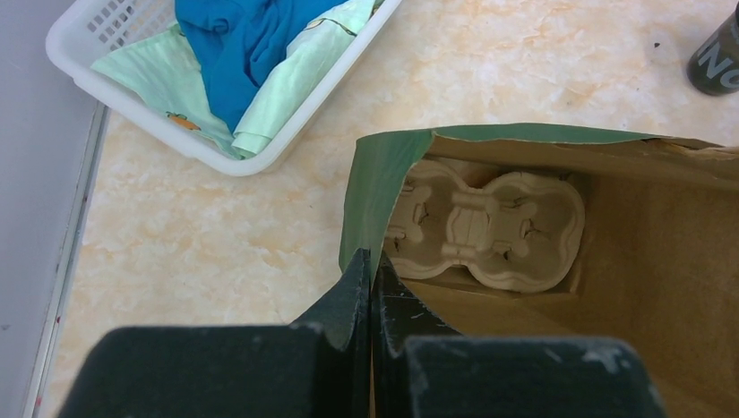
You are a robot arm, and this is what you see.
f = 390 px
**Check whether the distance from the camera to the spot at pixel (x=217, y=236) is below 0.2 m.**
no

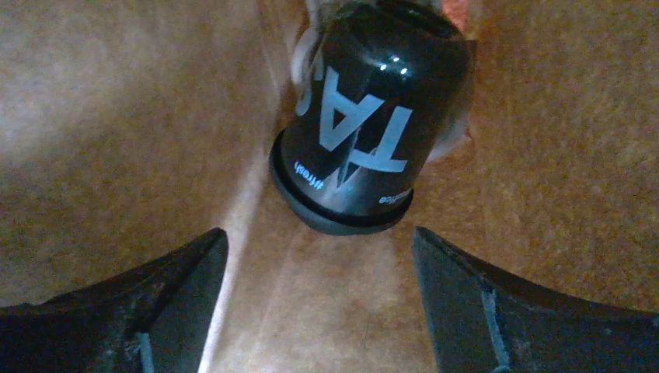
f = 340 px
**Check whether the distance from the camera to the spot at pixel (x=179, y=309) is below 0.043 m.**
no

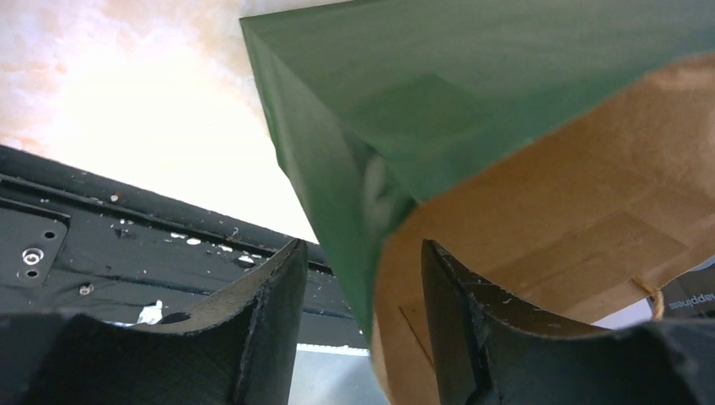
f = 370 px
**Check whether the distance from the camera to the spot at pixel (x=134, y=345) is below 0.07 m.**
yes

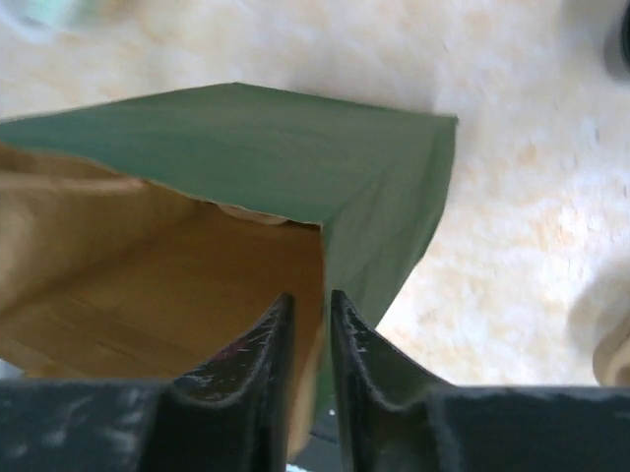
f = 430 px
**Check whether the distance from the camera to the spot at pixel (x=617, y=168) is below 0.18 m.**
no

